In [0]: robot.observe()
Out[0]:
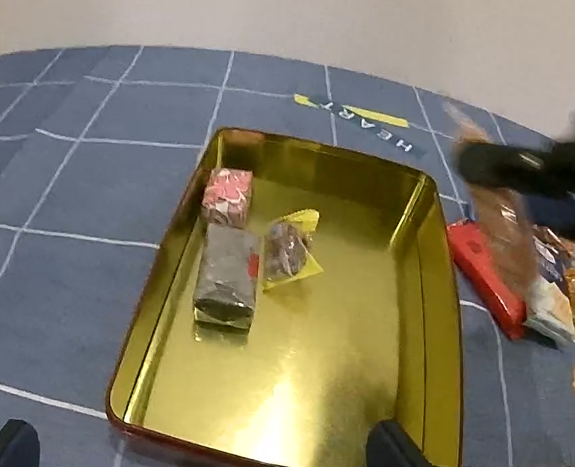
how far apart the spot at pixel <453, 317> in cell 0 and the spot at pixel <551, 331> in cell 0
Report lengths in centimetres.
12.2 centimeters
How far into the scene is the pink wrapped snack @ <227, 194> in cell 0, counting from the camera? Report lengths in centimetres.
29.4 centimeters
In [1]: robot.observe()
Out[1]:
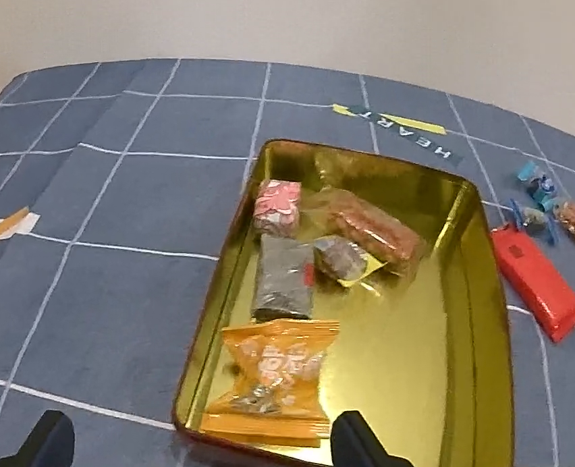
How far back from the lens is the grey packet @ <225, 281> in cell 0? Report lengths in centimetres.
23.9 centimeters
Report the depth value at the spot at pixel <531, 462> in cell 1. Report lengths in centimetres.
20.8 centimeters
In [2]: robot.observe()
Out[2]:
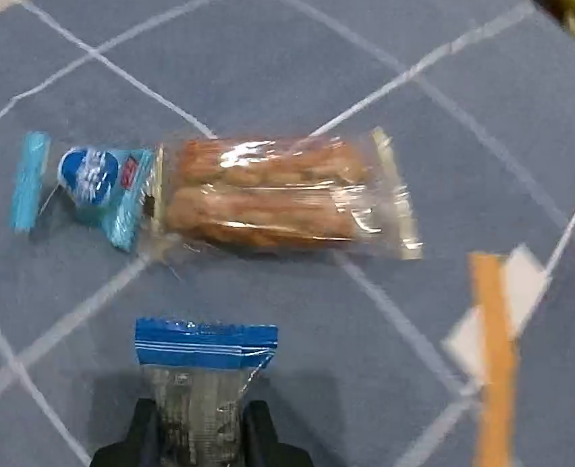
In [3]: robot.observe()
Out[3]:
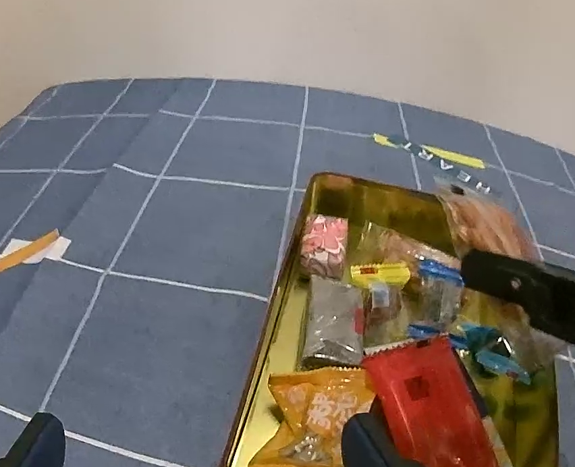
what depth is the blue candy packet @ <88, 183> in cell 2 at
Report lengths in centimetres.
13.9 centimeters
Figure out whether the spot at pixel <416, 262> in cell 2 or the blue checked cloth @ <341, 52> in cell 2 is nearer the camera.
the spot at pixel <416, 262> in cell 2
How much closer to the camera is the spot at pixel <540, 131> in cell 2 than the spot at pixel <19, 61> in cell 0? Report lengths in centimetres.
24.6 centimeters
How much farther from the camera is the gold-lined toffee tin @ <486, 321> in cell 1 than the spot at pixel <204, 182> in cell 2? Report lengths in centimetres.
9.9 centimeters
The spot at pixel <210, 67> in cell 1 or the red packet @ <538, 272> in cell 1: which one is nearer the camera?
the red packet @ <538, 272> in cell 1
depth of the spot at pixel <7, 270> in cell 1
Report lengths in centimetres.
26.7 centimeters
